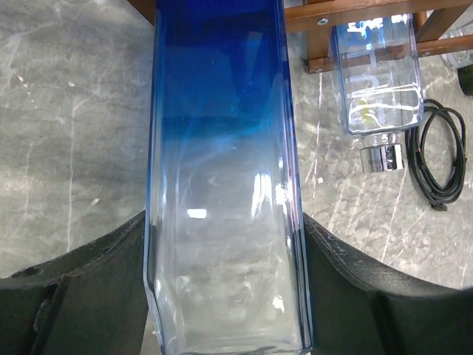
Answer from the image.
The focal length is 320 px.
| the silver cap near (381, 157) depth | 26.6 cm |
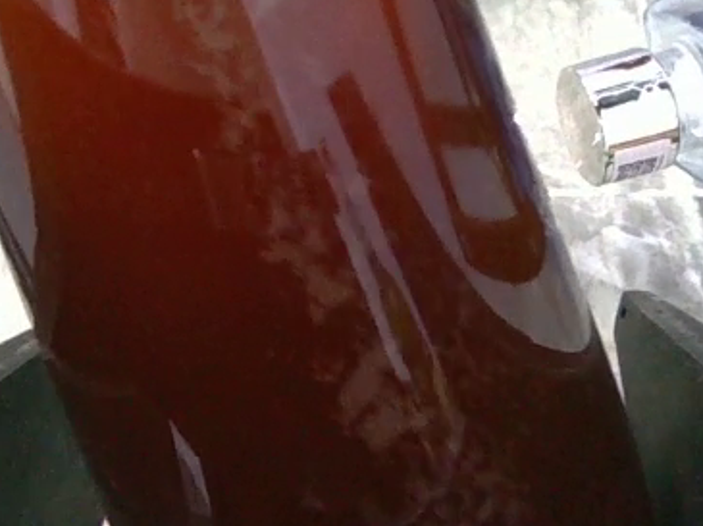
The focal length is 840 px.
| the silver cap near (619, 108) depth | 21.4 cm |
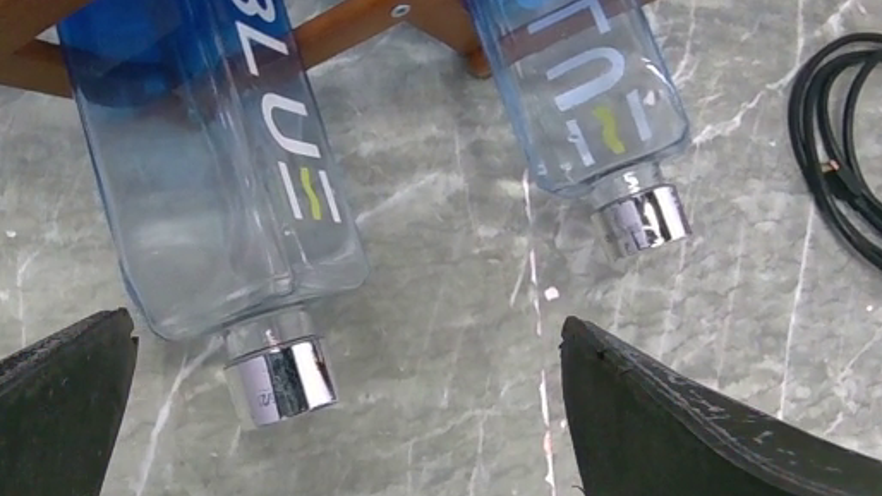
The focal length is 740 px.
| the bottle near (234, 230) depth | 21.6 cm |
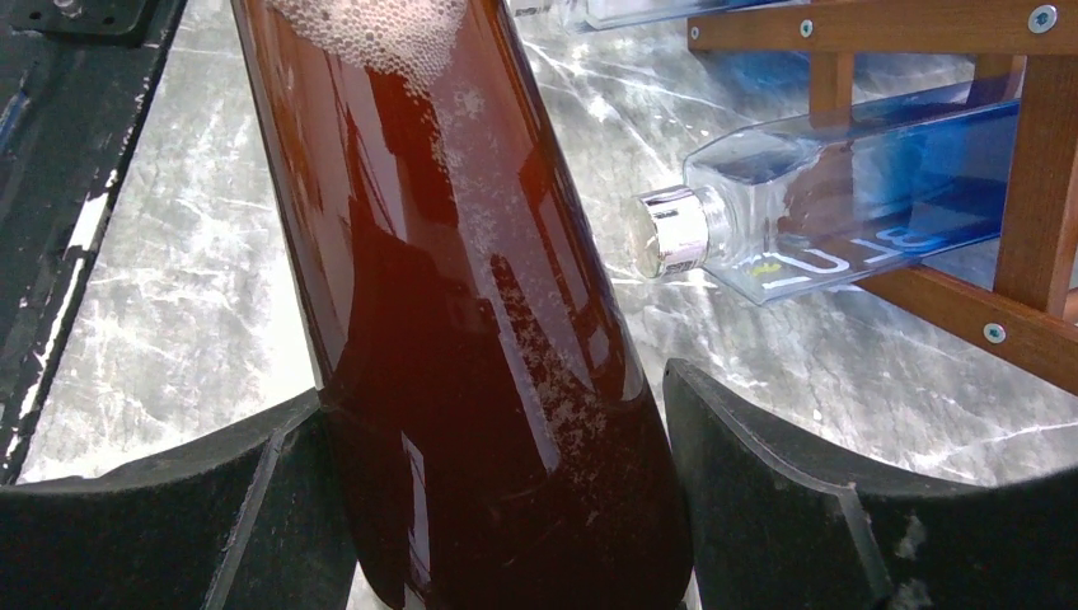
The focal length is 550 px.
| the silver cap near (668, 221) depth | 20.6 cm |
